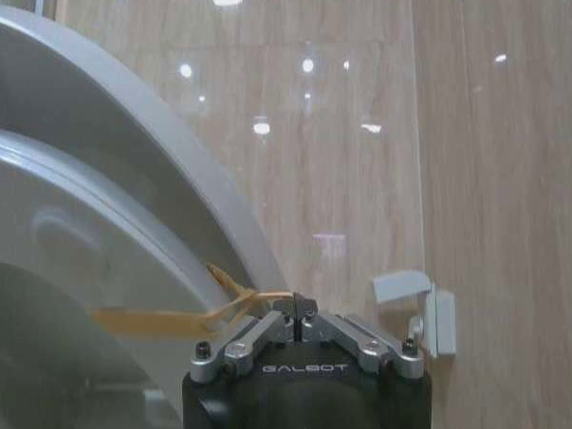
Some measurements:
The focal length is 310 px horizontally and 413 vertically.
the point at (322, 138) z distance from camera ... 0.820m.
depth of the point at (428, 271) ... 0.725m.
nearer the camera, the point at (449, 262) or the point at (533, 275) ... The point at (533, 275).
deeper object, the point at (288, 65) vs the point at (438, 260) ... The point at (288, 65).
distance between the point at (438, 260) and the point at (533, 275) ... 0.292m.
